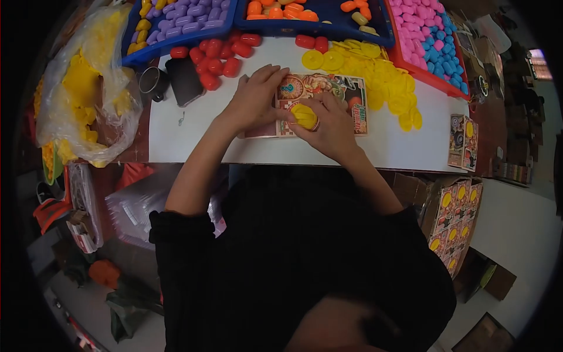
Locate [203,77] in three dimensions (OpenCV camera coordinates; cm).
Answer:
(-19.5, -21.2, 31.3)

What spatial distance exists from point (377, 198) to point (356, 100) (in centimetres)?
19.9

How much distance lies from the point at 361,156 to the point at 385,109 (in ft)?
0.670

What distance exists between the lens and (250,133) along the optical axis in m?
0.323

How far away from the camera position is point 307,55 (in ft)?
1.135

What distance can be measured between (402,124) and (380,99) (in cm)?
9.3

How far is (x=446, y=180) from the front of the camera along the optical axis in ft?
1.509

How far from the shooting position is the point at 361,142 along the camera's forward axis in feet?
1.339

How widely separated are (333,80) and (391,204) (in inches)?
10.36

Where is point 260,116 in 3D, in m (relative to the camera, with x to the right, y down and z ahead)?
(-0.049, -0.087, 0.256)

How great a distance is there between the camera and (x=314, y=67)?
0.359 meters

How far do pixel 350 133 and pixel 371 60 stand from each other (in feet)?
0.790

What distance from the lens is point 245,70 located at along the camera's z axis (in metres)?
0.348

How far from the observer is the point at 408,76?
1.148ft

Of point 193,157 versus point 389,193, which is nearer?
point 193,157

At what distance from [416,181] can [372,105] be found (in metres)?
0.343

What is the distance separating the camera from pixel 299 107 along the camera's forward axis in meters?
0.309

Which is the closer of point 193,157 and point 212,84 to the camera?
point 193,157

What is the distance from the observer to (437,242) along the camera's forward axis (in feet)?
1.596

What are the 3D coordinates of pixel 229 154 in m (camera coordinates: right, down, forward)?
(-0.140, -0.046, 0.376)
